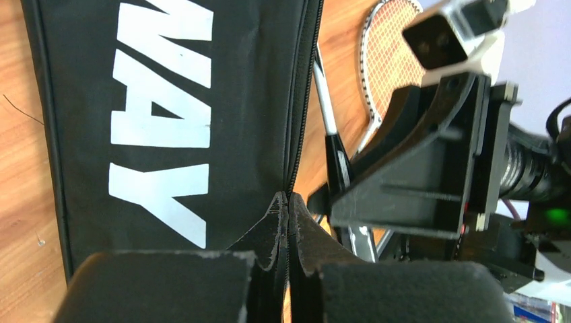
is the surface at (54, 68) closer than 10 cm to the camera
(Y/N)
N
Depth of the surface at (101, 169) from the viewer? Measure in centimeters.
17.0 cm.
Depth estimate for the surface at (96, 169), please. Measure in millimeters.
Around 169 mm.
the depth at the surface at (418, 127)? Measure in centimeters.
About 17.9 cm from the camera.
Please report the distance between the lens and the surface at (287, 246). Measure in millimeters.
Estimated at 85 mm.
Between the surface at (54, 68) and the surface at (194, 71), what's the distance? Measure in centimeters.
Straight line: 7.5 cm.
